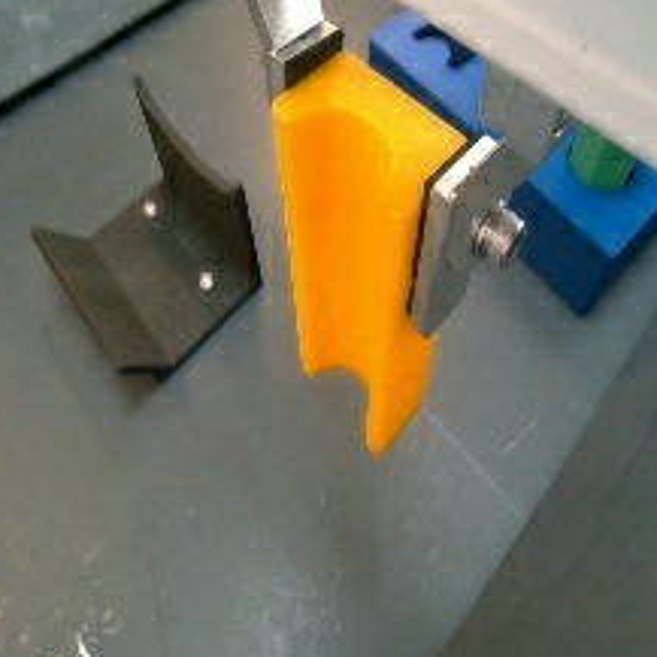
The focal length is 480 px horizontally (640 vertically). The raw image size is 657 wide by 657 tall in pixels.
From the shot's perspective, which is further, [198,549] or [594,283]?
[594,283]

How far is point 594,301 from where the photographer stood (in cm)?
31.8

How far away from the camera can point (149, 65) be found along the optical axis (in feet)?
1.532

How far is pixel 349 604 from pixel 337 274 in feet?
0.499

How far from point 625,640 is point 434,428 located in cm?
12.9

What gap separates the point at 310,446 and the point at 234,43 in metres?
0.336

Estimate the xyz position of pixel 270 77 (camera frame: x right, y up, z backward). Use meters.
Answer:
(-0.016, 0.054, -0.135)

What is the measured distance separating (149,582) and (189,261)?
0.167 m

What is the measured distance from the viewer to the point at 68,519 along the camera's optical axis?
0.280 m

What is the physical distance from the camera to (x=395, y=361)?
5.99 inches

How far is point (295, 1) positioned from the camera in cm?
12.9

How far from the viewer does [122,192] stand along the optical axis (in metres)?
0.394

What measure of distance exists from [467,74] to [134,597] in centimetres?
34.8

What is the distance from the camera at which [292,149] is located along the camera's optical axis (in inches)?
5.30

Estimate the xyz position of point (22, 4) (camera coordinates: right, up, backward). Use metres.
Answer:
(-0.283, 0.225, -0.441)

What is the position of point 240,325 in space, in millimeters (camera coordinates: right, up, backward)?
(-61, 2, -333)

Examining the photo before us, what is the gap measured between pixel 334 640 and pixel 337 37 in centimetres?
21.5

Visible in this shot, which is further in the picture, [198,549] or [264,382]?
[264,382]

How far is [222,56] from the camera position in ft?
1.534

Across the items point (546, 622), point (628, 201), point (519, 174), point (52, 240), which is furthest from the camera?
point (52, 240)

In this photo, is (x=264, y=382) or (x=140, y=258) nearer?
(x=264, y=382)

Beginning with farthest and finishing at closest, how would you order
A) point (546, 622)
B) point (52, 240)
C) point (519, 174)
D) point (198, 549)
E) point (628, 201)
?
1. point (52, 240)
2. point (628, 201)
3. point (198, 549)
4. point (546, 622)
5. point (519, 174)

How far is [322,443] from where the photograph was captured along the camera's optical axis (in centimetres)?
29.3
